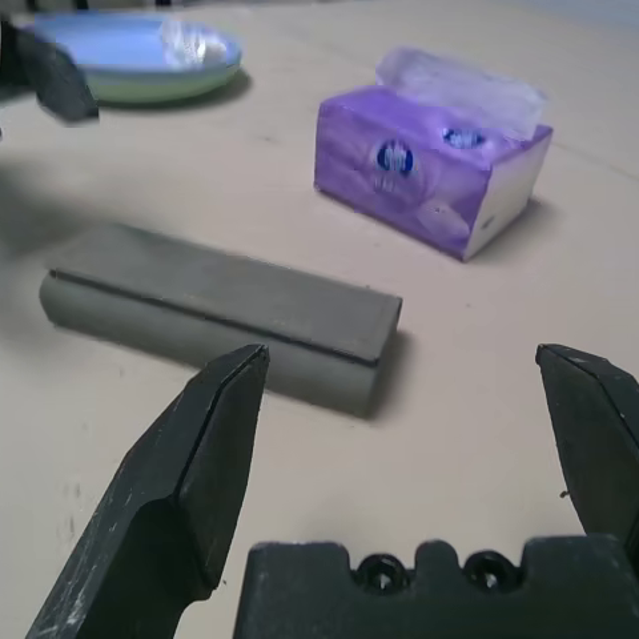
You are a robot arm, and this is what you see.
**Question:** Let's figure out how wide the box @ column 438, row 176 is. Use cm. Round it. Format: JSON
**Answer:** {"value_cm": 8}

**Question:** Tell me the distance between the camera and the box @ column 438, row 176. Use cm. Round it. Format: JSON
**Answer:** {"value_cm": 29}

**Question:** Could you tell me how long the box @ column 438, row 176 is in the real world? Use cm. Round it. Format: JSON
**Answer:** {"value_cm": 14}

